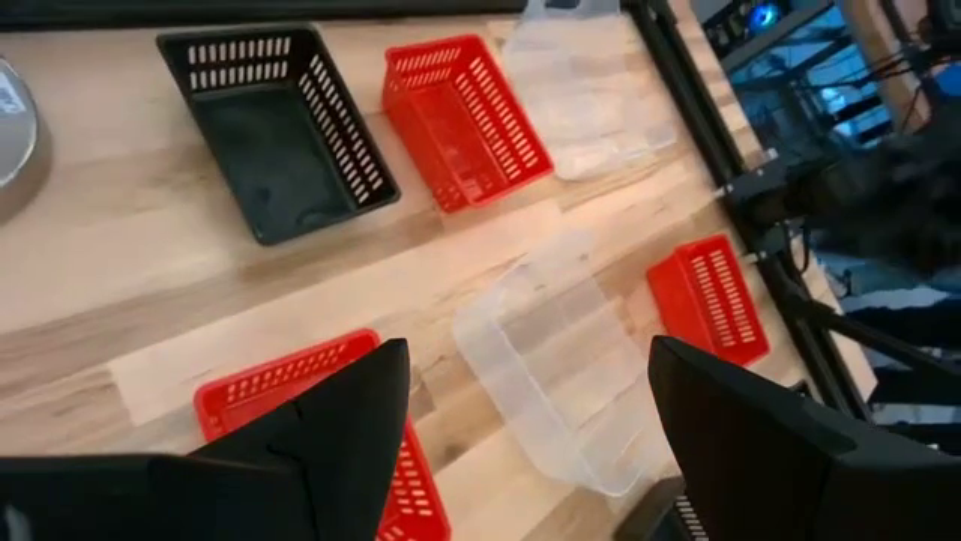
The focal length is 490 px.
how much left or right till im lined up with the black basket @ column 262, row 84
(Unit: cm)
Left: 19.5 centimeters.
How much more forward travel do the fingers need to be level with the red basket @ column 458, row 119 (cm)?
42.6 centimeters.
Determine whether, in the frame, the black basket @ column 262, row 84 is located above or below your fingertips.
Above.
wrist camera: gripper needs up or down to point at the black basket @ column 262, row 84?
Up.
